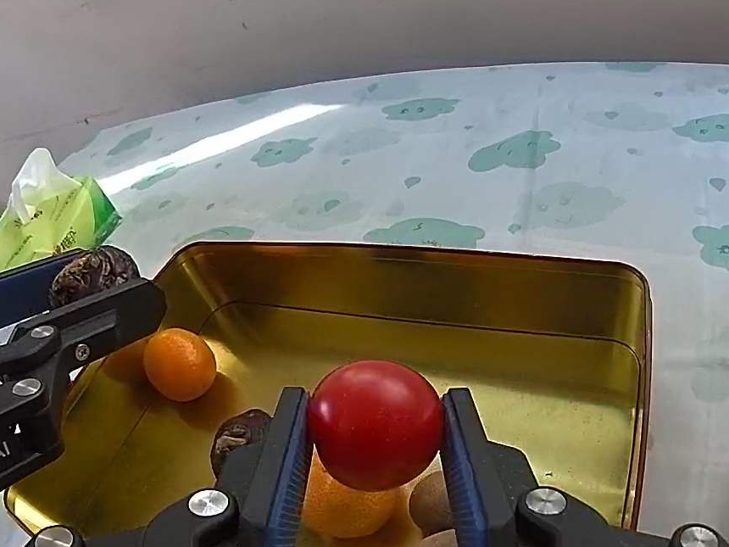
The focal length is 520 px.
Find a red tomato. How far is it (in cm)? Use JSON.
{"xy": [375, 419], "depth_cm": 10.4}
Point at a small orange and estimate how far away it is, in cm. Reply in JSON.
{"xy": [177, 361], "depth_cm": 24.1}
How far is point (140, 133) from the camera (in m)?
0.619
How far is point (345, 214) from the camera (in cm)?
34.7
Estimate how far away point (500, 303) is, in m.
0.222
